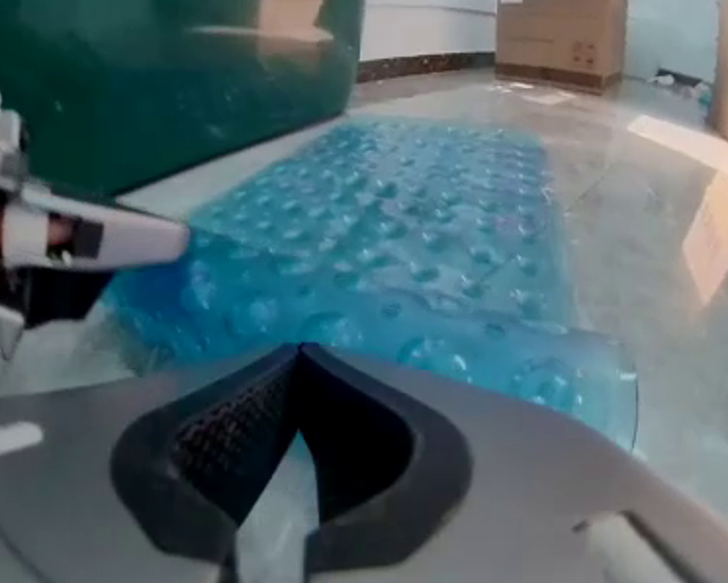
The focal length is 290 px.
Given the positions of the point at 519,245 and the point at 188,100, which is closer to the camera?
the point at 519,245

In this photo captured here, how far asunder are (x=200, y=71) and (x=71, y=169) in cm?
26.4

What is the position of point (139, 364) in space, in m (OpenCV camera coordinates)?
(-0.154, 0.062, 0.180)

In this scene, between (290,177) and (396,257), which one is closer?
(396,257)

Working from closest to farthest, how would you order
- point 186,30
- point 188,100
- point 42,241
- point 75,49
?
point 42,241 < point 75,49 < point 186,30 < point 188,100

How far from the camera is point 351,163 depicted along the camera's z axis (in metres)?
0.414

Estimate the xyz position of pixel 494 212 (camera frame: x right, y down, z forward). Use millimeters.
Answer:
(142, -79, 307)

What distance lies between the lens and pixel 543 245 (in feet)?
0.869

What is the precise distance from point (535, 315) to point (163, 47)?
0.555 m

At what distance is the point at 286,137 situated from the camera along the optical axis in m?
0.525

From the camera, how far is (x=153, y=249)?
141mm

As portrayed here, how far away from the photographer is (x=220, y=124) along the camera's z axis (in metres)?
0.417

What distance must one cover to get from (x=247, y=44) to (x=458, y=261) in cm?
48.2

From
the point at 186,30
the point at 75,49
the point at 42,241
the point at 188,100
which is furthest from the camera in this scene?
the point at 188,100

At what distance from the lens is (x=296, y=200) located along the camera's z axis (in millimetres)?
340

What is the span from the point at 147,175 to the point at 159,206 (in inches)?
4.30

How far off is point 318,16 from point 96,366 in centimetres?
66.0

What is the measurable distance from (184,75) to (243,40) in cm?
12.3

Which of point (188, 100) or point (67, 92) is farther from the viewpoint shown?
point (188, 100)

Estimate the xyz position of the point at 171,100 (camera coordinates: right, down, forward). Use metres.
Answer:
(-0.298, -0.286, 0.330)

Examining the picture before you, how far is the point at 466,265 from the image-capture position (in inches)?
9.95

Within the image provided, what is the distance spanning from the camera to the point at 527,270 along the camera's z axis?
24.4 cm

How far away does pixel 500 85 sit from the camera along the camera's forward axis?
0.919 m
